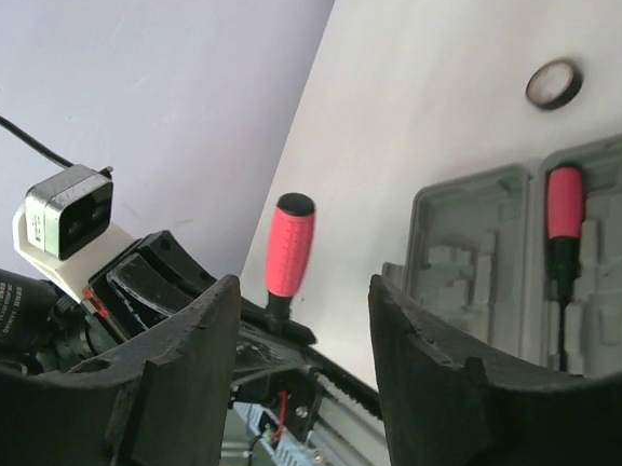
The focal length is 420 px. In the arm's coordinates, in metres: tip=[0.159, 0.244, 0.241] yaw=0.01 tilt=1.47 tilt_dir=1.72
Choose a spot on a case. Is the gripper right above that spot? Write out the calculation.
Case: at (474, 268)
Going straight down, the gripper lands at: (597, 361)
Gap right in the picture: about -0.072 m
Gap up in the picture: about 0.093 m
Picture right, in the arm's axes = (cos(yaw), sin(yaw)) = (cos(0.01), sin(0.01)) = (1.000, 0.010)
Picture up, in the arm's axes = (-sin(yaw), cos(yaw)) = (-0.010, 1.000)
Move = gap right * picture right + gap up * picture up = -0.072 * (1.000, 0.010) + 0.093 * (-0.010, 1.000) = (-0.073, 0.092) m
Target = tip + move = (0.159, 0.244) + (-0.073, 0.092) = (0.086, 0.336) m
Distance to move = sqrt((-0.073)^2 + 0.092^2) = 0.117 m
Lined up (within 0.02 m)? 0.117 >= 0.02, so no
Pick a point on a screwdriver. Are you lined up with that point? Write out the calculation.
Screwdriver: at (566, 183)
Going straight down, the gripper lands at: (597, 361)
Gap right in the picture: about 0.021 m, after correcting for the viewing angle (in raw pixels, the point is left of the landing spot)
Gap up in the picture: about 0.122 m
Picture right, in the arm's axes = (cos(yaw), sin(yaw)) = (cos(0.01), sin(0.01)) = (1.000, 0.010)
Picture up, in the arm's axes = (-sin(yaw), cos(yaw)) = (-0.010, 1.000)
Move = gap right * picture right + gap up * picture up = 0.021 * (1.000, 0.010) + 0.122 * (-0.010, 1.000) = (0.020, 0.122) m
Target = tip + move = (0.159, 0.244) + (0.020, 0.122) = (0.179, 0.366) m
Distance to move = sqrt(0.020^2 + 0.122^2) = 0.124 m
Lined up (within 0.02 m)? 0.124 >= 0.02, so no
